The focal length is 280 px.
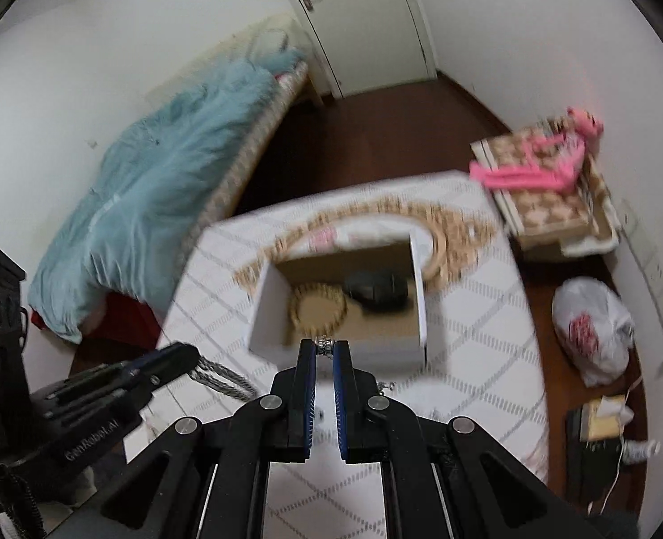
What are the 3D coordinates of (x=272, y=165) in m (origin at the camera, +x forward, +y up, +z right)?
(1.660, 0.669, -0.378)

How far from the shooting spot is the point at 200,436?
5.9 cm

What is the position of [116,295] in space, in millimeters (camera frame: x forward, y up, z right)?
(521, -59, -525)

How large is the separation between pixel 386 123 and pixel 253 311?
1629 millimetres

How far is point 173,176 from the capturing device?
56.0 cm

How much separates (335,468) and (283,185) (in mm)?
1412

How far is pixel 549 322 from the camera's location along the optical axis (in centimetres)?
59.0

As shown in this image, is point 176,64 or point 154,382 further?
point 176,64

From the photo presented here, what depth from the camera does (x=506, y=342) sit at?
0.246m

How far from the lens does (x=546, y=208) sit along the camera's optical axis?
55.9 centimetres

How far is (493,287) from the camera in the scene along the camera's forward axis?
0.287 m

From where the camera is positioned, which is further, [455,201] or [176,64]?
[176,64]

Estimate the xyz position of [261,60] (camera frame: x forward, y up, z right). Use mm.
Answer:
(1566, 1554, -500)

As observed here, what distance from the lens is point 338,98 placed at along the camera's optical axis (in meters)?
2.100

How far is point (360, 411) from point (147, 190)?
0.646 metres

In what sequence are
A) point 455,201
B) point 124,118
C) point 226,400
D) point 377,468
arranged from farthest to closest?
point 124,118 > point 455,201 > point 226,400 > point 377,468

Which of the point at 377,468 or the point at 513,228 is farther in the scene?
the point at 513,228

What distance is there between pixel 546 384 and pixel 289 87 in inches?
67.17

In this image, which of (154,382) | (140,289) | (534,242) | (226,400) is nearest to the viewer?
(154,382)

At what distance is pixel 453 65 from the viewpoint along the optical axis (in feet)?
4.613

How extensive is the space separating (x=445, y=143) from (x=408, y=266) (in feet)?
4.011

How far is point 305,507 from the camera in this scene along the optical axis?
20.7cm

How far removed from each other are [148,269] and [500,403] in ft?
1.933
